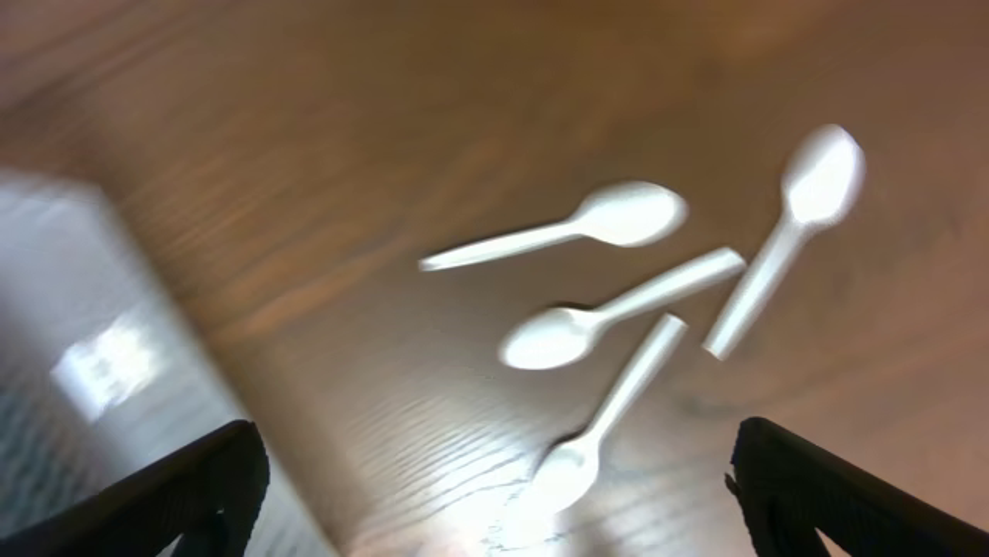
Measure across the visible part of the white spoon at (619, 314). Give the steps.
Actual span ~ 17.2 cm
Endpoints: (500, 357), (738, 272)
Span in the image = sqrt((738 - 500)**2 + (357 - 272)**2) = 253 px
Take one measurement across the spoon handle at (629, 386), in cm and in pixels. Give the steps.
Actual span ~ 10.3 cm
Endpoints: (593, 440), (677, 318)
Span in the image = sqrt((677 - 593)**2 + (440 - 318)**2) = 148 px
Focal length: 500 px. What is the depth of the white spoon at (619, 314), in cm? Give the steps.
Distance = focal length * actual span / span in the image = 500 * 17.2 / 253 = 34.0 cm
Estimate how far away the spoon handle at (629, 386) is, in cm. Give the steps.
Distance = focal length * actual span / span in the image = 500 * 10.3 / 148 = 34.8 cm
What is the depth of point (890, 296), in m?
0.340
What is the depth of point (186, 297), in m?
0.339
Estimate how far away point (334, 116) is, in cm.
32.5
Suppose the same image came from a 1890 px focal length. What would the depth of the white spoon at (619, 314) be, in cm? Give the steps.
Distance = focal length * actual span / span in the image = 1890 * 17.2 / 253 = 128.5 cm
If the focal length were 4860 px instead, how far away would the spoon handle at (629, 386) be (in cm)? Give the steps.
Distance = focal length * actual span / span in the image = 4860 * 10.3 / 148 = 338.2 cm
